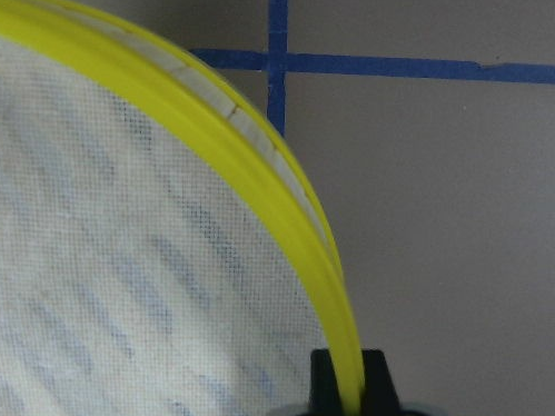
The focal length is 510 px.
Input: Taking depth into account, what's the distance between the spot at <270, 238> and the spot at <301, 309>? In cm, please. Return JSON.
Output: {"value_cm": 2.5}
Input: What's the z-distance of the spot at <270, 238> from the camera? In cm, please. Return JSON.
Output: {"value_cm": 15.7}
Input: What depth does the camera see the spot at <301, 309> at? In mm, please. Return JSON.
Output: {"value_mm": 161}
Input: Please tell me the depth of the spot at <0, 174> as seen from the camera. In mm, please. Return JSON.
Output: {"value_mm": 159}
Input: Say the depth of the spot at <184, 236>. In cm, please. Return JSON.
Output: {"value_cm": 16.0}
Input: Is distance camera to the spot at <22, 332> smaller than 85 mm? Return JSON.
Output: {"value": false}
